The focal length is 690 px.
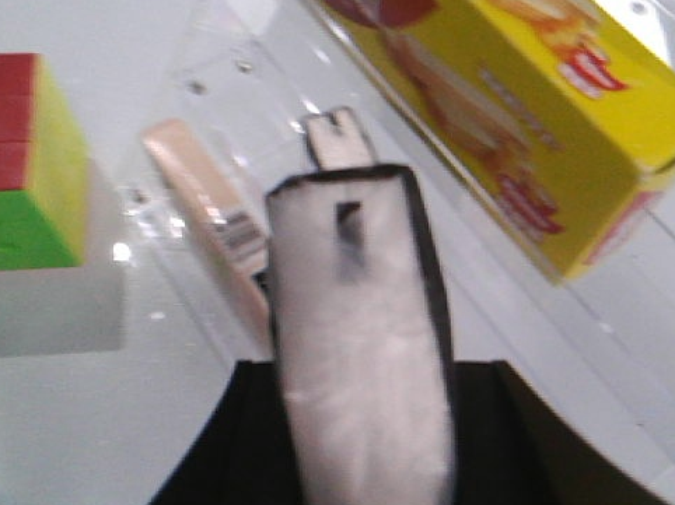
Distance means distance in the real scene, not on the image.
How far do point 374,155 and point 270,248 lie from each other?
20.9 cm

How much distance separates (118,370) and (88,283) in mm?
58

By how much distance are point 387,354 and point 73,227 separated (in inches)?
14.30

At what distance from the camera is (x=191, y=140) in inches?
14.57

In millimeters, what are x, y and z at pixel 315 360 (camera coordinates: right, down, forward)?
(-3, 14, 91)

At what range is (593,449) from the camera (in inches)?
3.61

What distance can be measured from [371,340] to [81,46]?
1.585 feet

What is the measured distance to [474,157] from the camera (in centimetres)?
27.8

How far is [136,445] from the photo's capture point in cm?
38.6

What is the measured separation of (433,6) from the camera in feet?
0.803

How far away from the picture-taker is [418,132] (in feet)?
1.007

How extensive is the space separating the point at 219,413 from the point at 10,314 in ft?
1.161

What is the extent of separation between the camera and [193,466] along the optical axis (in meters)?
0.093

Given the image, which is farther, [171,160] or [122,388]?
[122,388]

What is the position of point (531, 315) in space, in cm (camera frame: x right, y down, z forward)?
(12.4, 4.0, 43.8)

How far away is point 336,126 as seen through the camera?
0.305 metres

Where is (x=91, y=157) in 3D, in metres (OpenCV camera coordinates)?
(-0.162, -0.063, 0.462)

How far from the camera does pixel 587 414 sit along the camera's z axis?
0.412 m

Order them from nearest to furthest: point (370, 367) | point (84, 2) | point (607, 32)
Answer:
point (370, 367)
point (607, 32)
point (84, 2)

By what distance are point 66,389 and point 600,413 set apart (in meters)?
0.309

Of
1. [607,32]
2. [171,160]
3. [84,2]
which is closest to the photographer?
[607,32]

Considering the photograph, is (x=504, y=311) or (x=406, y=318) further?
(x=504, y=311)
